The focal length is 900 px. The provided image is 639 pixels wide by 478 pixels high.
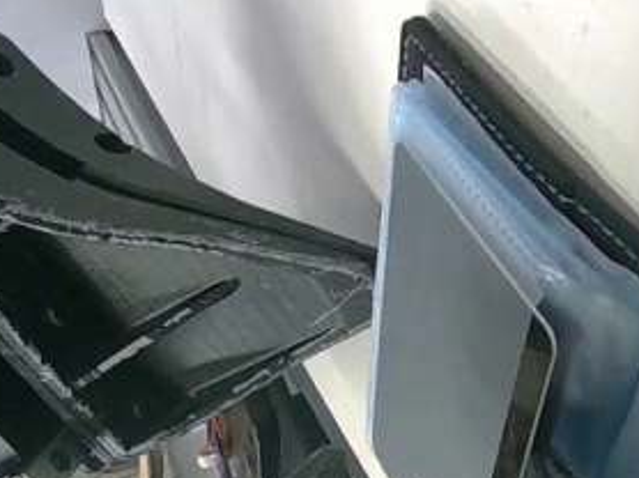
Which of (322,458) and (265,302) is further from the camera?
(265,302)

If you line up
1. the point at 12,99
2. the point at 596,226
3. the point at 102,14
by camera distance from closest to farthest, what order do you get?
the point at 596,226 → the point at 12,99 → the point at 102,14

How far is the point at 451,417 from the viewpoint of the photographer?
0.529 feet

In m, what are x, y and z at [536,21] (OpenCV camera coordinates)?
(0.034, -0.034, 0.143)

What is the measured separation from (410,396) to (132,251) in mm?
73

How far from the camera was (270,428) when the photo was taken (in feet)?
1.20

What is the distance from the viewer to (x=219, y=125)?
14.30 inches

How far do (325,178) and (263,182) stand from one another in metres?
0.07

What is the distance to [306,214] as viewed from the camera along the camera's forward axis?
0.28m

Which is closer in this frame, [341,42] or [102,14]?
[341,42]

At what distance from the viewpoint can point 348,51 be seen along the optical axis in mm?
222

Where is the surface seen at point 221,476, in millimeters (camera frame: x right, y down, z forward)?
(-55, 134, 505)

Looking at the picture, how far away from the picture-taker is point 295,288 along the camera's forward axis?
20.6cm

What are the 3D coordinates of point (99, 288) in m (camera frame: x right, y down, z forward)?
(-0.050, 0.012, 0.218)

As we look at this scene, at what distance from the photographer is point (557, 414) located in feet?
0.42

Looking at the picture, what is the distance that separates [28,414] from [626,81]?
0.16 metres

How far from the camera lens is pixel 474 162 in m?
0.14

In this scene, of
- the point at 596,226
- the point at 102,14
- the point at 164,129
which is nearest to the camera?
the point at 596,226

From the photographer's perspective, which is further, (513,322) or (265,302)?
(265,302)

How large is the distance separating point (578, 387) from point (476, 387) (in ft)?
0.09

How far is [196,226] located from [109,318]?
3.4cm

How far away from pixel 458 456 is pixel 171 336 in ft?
0.28

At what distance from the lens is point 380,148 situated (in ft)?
0.70
